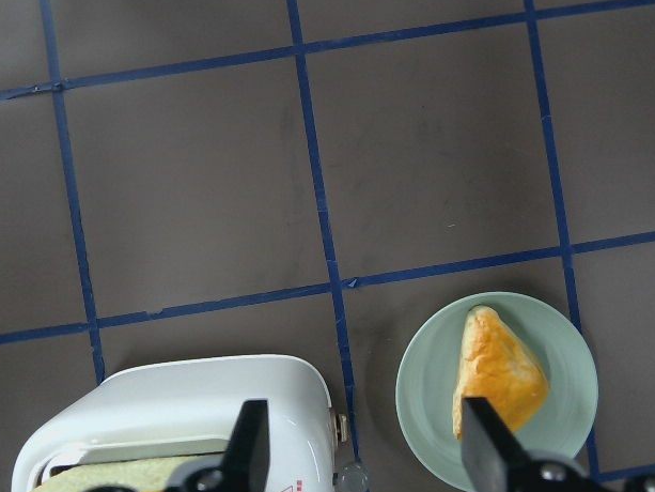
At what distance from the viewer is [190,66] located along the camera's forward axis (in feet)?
1.61

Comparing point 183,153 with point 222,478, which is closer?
point 222,478

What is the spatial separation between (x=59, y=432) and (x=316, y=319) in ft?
0.79

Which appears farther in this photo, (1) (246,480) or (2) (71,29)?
(2) (71,29)

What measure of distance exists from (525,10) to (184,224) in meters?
0.41

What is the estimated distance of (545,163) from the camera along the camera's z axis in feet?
1.64

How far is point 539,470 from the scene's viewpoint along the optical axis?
10.9 centimetres

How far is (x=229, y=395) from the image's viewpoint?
1.228 ft

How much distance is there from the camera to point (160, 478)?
11.81 inches

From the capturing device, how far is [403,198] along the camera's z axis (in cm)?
50.0

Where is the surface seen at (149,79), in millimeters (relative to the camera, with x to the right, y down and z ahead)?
(-178, -166, 491)

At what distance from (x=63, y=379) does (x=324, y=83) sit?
0.40 m

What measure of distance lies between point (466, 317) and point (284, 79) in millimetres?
299

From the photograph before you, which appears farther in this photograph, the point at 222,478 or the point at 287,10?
the point at 287,10

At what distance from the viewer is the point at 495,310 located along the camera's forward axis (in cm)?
49.5

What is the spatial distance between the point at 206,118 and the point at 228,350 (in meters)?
0.23

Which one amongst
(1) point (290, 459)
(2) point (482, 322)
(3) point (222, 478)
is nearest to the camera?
(3) point (222, 478)

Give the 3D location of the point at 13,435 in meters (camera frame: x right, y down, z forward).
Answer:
(-0.318, 0.192, 0.501)

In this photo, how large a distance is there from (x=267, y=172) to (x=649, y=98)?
1.306 ft

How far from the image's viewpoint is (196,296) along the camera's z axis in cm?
50.0

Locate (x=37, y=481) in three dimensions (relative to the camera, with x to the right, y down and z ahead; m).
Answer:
(-0.201, 0.163, 0.343)

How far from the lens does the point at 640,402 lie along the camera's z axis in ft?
1.67

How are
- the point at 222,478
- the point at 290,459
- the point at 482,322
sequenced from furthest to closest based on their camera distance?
the point at 482,322 → the point at 290,459 → the point at 222,478
